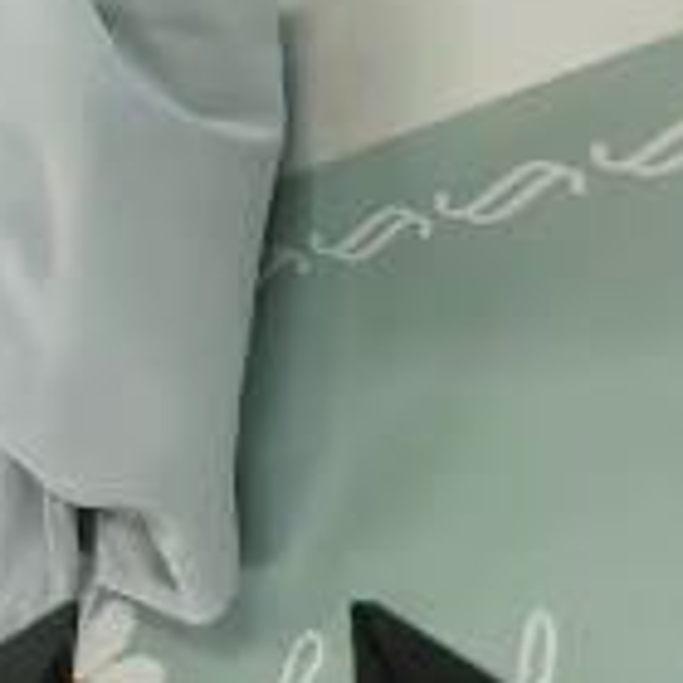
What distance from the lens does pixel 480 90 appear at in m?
0.242

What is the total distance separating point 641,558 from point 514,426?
0.123 ft

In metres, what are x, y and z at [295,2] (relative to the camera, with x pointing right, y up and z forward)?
(-0.011, 0.078, 0.265)

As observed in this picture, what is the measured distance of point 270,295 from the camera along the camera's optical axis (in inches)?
11.14

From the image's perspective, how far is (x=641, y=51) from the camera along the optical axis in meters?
0.223

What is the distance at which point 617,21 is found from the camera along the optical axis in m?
0.224

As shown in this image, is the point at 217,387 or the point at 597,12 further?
the point at 217,387

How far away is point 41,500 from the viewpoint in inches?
13.42

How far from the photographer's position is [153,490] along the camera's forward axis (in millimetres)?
289

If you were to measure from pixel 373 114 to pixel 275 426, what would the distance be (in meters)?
0.082

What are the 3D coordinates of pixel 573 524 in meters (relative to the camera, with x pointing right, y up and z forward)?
(0.049, -0.039, 0.245)

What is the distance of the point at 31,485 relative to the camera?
1.124ft

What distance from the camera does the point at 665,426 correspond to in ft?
0.755

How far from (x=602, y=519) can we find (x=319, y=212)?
9.5 centimetres

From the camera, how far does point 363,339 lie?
26.8cm

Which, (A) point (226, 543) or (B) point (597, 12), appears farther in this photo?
(A) point (226, 543)

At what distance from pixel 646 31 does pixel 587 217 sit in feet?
0.116

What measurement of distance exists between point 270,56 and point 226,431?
9.5 cm

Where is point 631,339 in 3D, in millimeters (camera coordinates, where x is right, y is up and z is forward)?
(57, 0, 231)

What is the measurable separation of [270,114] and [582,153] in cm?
7.8
